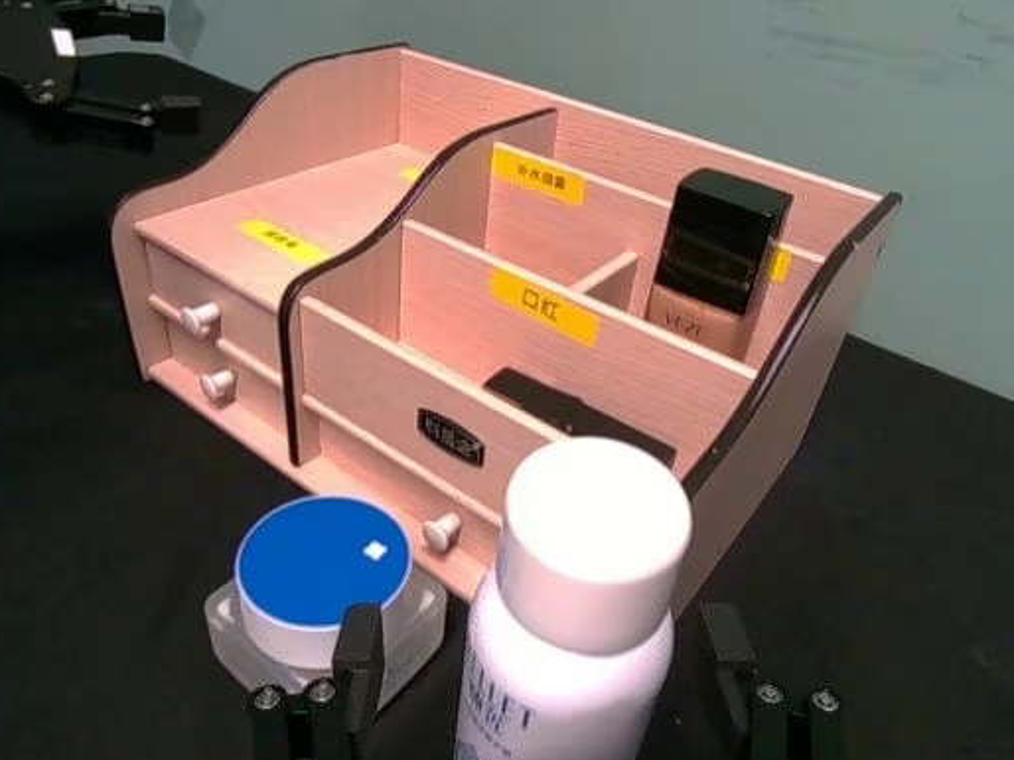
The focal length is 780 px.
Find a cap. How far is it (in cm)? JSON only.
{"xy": [598, 516], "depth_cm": 14.2}
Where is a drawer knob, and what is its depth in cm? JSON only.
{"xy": [200, 318], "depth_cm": 33.1}
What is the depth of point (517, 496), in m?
0.144
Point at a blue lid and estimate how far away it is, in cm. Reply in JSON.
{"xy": [322, 555], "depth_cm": 24.1}
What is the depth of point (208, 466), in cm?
34.3
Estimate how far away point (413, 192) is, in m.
0.329
